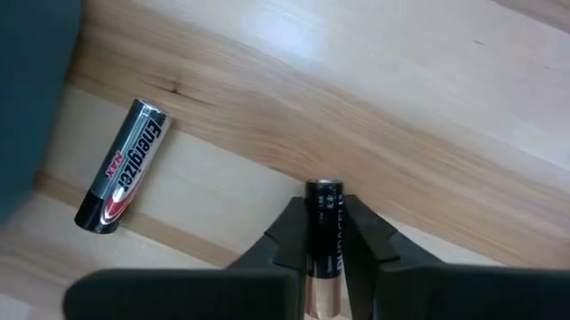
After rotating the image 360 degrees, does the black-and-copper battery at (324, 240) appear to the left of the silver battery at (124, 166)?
No.

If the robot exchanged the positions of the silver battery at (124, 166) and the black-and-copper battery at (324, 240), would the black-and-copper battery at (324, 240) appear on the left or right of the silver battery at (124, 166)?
Left.

